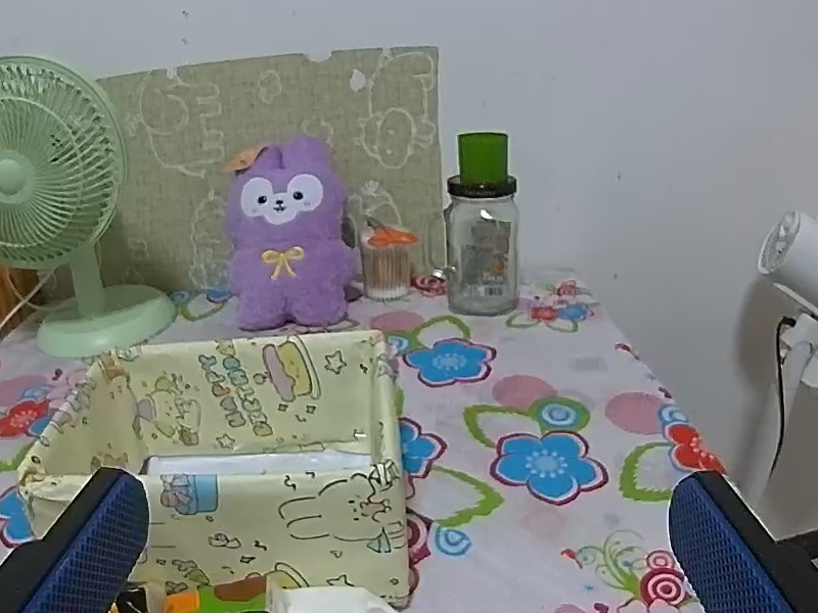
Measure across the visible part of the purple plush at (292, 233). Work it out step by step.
Real size ~ 12.3 cm
Opposite edges: (230, 241), (342, 227)
Size in the image = sqrt((342 - 230)**2 + (241 - 227)**2) = 113 px
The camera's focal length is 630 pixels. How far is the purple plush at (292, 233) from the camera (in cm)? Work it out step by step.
Depth = focal length * real size / size in the image = 630 * 12.3 / 113 = 68.6 cm
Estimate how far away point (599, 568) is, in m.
0.322
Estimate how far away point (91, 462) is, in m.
0.336
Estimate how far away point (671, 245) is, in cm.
79.2
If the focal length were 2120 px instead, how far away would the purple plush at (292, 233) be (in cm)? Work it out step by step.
Depth = focal length * real size / size in the image = 2120 * 12.3 / 113 = 230.8 cm
